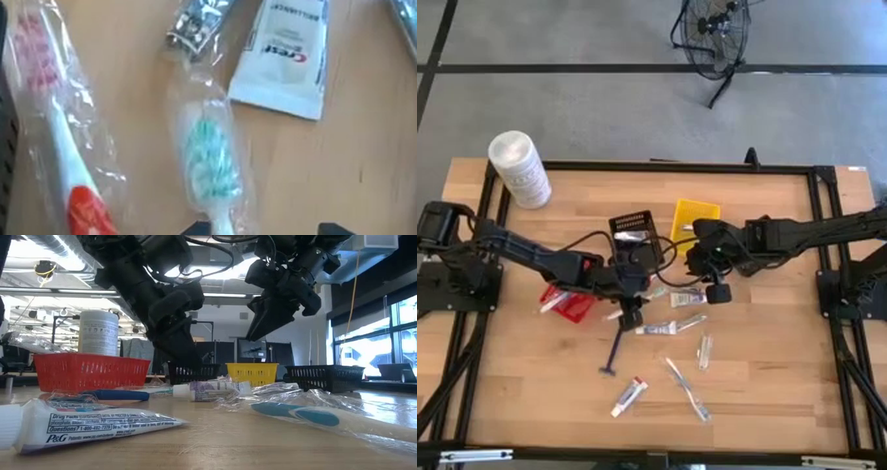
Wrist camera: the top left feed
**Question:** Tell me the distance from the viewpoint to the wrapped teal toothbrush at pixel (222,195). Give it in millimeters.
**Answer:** 142 mm

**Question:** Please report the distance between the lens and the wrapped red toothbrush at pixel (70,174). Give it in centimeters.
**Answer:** 14.7 cm

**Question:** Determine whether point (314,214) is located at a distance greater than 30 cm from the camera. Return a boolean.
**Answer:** False

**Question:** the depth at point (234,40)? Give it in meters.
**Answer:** 0.181 m

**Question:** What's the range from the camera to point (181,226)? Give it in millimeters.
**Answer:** 148 mm

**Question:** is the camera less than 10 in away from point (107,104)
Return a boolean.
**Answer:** True

